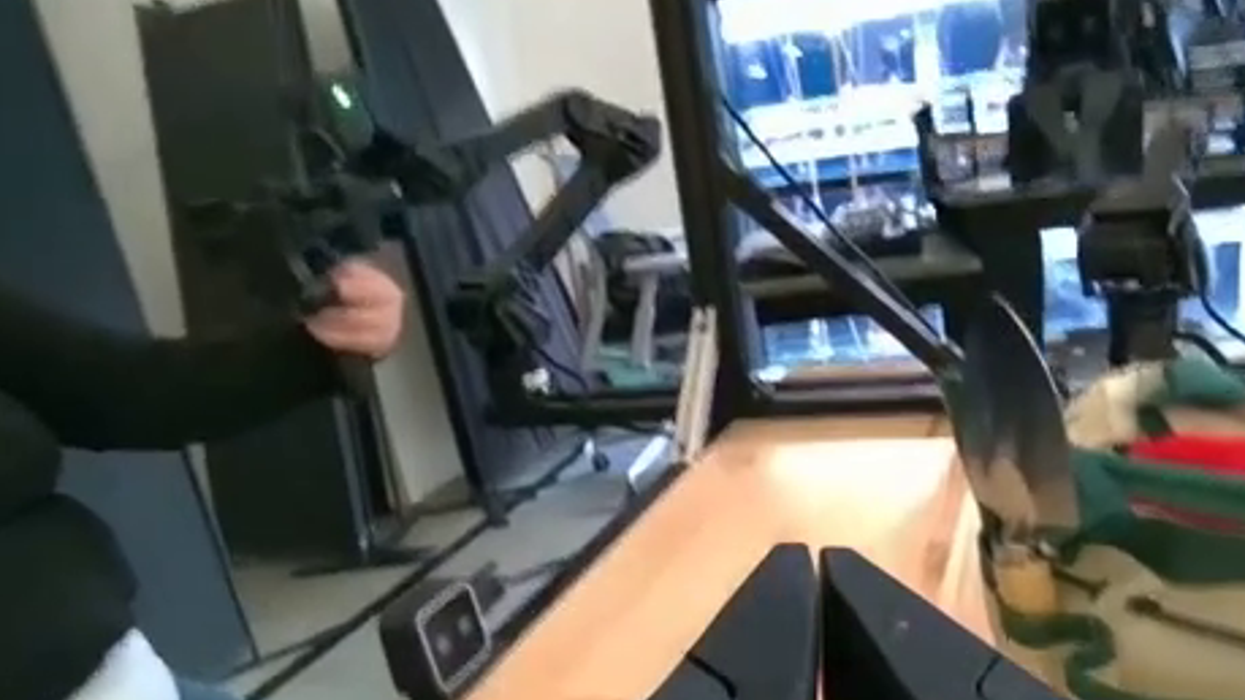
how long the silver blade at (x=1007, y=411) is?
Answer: The maximum extent of the silver blade at (x=1007, y=411) is roughly 7.1cm.
